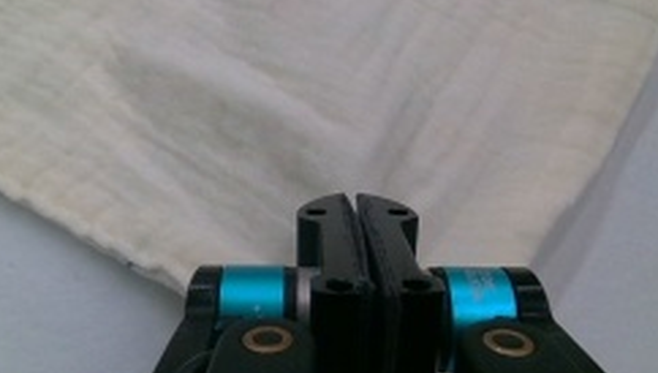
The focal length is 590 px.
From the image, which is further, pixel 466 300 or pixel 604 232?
pixel 604 232

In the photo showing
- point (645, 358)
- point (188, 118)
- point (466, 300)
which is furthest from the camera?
point (188, 118)

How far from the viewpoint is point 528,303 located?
0.081m

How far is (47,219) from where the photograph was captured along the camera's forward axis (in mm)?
125

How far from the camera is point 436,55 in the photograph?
0.515 feet

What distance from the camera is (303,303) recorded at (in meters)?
0.082

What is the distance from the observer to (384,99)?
0.147m

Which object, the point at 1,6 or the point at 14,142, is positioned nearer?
the point at 14,142

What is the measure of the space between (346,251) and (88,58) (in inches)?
3.88

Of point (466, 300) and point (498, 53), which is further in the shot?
point (498, 53)

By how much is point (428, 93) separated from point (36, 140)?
0.311 feet

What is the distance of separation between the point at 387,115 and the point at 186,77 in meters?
0.050

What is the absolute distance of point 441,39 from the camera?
16.0 centimetres

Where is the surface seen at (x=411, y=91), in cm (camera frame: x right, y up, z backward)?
(2.0, 2.4, -15.0)

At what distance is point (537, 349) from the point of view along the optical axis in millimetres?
70

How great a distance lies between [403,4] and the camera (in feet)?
0.547

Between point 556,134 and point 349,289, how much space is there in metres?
0.087

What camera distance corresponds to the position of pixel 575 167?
0.450 ft

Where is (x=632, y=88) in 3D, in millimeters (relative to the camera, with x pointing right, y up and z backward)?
(75, 24, -152)

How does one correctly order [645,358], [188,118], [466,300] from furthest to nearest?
[188,118]
[645,358]
[466,300]

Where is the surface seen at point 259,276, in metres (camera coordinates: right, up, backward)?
(-0.010, -0.013, -0.085)

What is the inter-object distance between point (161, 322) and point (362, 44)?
0.289 ft
